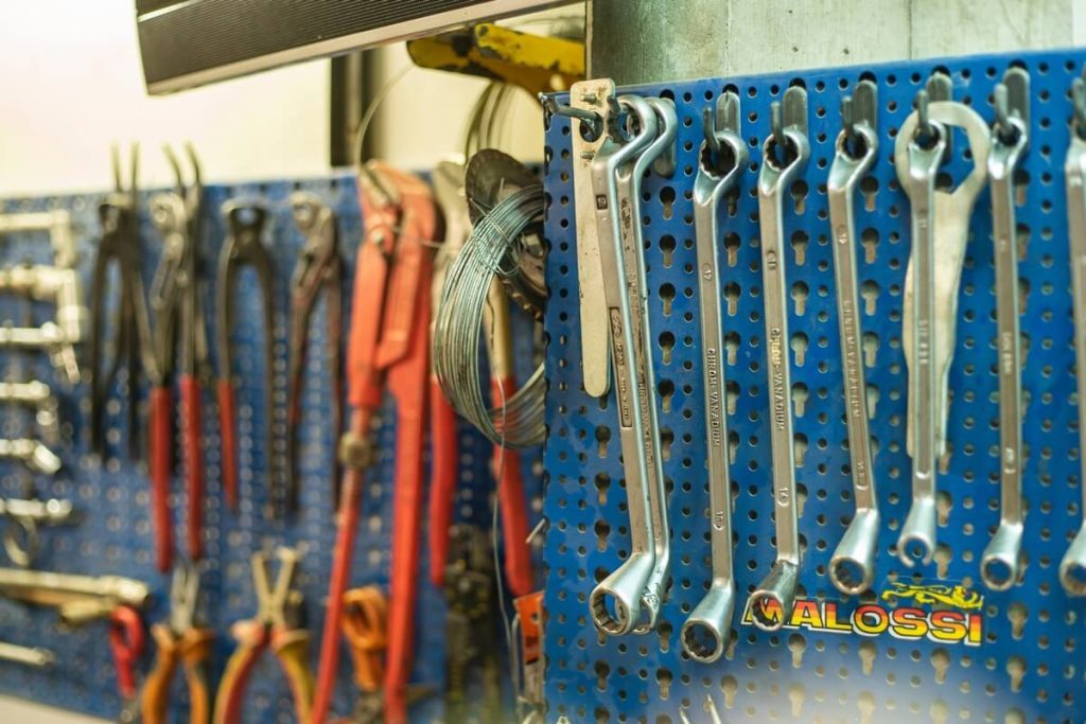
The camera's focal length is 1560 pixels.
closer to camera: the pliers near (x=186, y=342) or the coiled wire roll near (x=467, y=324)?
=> coiled wire roll
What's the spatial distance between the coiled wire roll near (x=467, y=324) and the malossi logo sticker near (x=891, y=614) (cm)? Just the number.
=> 27.7
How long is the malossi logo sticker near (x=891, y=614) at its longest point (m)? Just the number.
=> 0.121
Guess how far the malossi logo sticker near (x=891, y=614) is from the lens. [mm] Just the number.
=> 798
